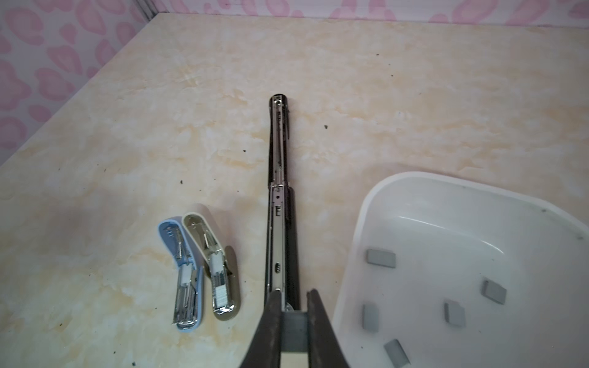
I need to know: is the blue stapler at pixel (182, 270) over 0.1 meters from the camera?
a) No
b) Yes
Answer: b
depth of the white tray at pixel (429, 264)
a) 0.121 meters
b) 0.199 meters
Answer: b
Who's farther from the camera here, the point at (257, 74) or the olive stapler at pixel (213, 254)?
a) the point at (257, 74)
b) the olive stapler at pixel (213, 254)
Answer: a
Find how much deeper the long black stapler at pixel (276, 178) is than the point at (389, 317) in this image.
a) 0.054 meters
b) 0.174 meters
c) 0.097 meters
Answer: a
